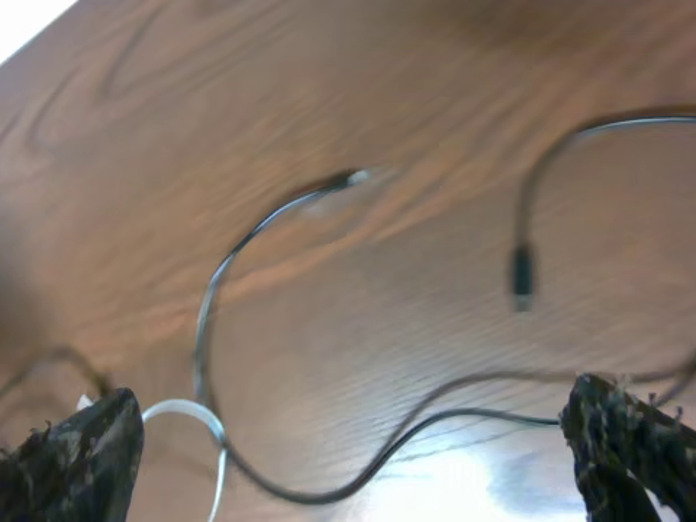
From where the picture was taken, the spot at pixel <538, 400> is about 325 mm away.
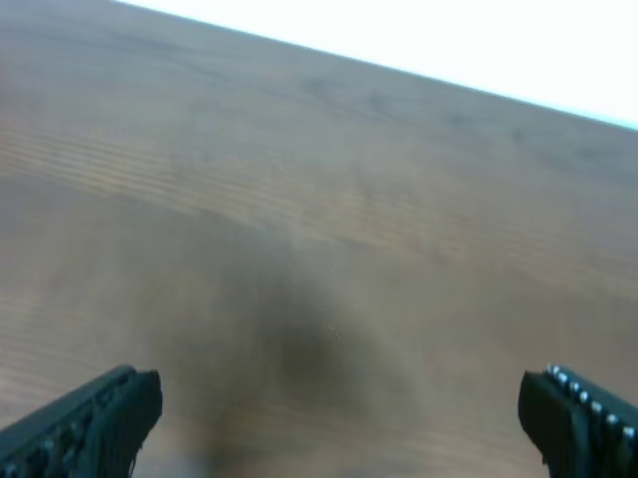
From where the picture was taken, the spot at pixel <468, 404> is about 328 mm away.
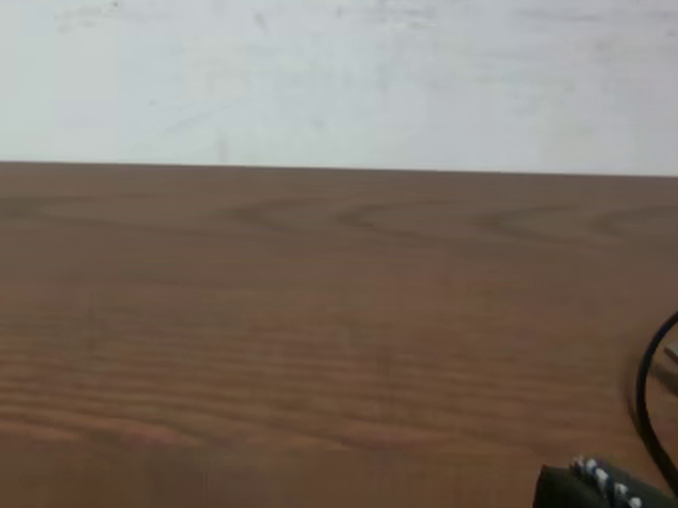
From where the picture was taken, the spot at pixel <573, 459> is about 329 mm away.
